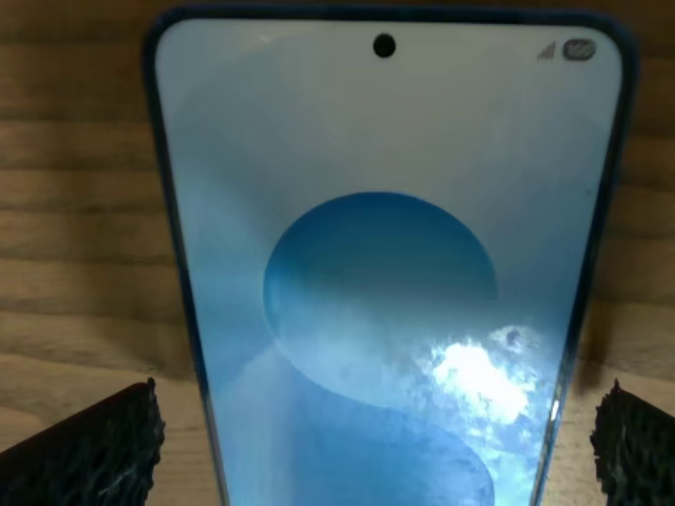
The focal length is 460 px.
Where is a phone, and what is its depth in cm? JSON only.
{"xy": [388, 139], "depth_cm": 7.4}
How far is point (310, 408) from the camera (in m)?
0.096
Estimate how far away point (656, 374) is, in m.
0.100
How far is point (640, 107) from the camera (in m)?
0.078
